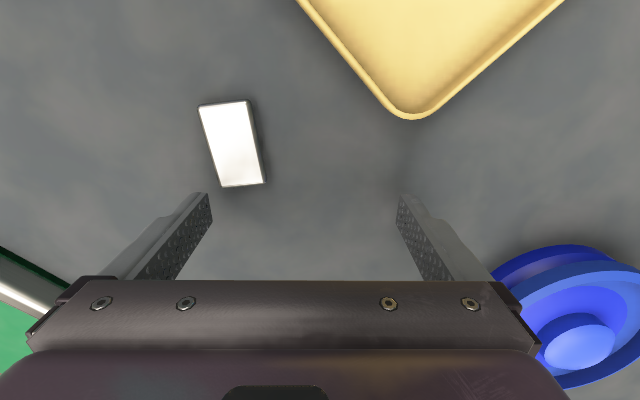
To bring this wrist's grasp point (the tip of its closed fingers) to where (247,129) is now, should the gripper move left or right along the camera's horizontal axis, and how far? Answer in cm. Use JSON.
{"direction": "left", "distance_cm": 3.1}

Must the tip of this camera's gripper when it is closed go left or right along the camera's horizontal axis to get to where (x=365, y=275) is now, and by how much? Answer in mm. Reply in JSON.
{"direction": "right", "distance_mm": 44}

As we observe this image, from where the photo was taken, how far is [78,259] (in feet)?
0.66

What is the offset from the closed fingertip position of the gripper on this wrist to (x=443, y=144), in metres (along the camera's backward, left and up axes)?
(-0.002, -0.084, 0.038)

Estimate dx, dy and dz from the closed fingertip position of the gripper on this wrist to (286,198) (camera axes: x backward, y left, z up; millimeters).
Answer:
(-17, 13, 6)

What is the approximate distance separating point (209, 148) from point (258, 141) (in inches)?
1.11

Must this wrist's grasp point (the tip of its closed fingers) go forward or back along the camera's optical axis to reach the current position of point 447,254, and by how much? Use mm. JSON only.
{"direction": "back", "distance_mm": 55}

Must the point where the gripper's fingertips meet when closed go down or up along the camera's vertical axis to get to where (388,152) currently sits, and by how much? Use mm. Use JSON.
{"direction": "up", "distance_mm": 34}

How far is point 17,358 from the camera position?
0.26 meters

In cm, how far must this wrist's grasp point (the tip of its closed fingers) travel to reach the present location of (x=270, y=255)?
5.8

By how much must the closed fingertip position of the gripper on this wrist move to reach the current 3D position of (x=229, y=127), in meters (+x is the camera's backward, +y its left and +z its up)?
(0.012, 0.041, 0.045)

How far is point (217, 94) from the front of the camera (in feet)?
0.50

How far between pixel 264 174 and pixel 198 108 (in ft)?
0.16

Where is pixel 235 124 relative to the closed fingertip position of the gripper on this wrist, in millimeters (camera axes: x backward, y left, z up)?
(12, 37, 46)

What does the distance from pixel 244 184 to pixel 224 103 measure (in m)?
0.05

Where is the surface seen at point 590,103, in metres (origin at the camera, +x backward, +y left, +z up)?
(-0.156, -0.153, 0.055)

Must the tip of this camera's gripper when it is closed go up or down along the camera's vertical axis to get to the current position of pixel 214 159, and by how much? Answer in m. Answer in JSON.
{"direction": "up", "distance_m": 0.028}

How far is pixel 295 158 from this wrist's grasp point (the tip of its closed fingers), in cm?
3.1

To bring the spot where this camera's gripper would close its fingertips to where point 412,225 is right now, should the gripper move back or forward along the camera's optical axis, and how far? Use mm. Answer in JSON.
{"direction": "back", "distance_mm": 25}

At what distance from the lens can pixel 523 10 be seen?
0.434 ft
